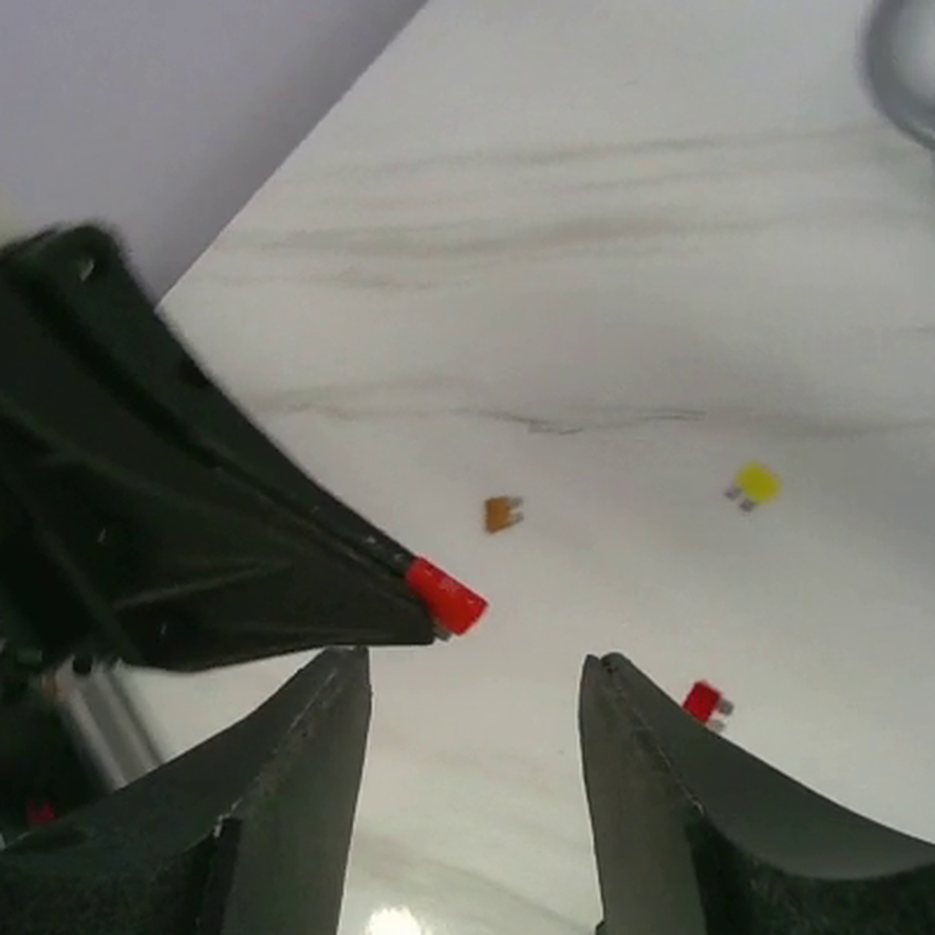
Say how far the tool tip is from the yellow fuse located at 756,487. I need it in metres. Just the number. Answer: 0.296
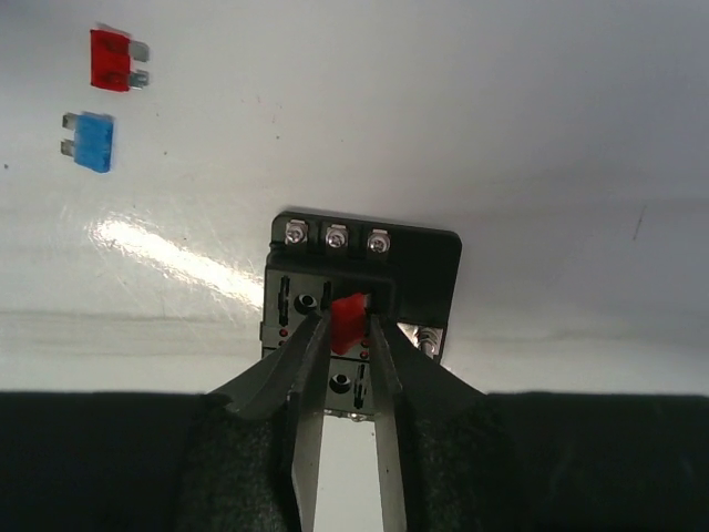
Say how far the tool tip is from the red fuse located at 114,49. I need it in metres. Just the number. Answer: 0.123
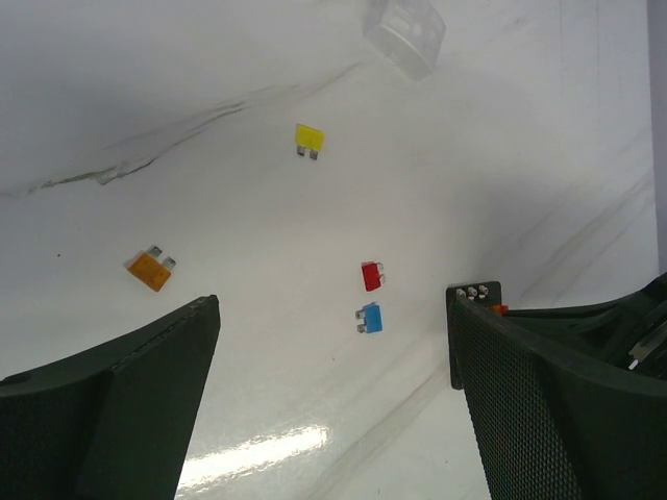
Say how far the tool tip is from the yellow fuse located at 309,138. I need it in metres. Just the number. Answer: 0.156
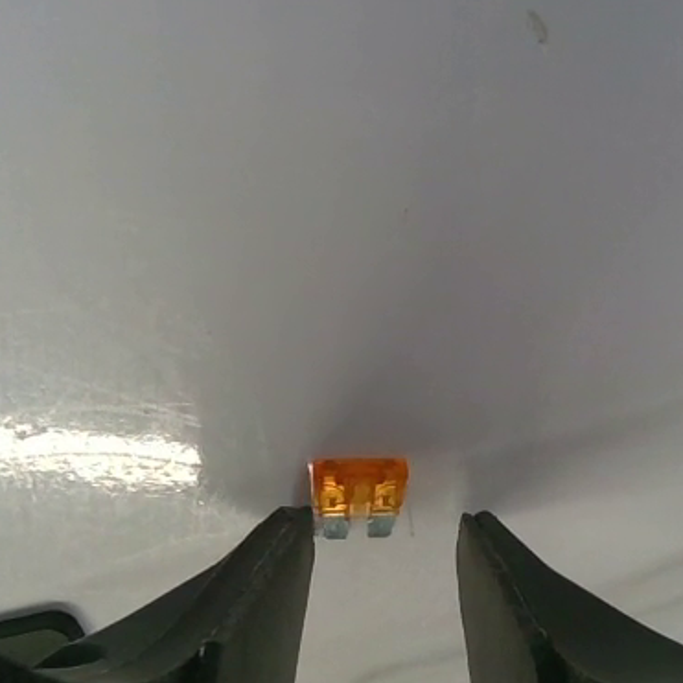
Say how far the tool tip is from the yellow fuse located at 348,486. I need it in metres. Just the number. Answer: 0.010
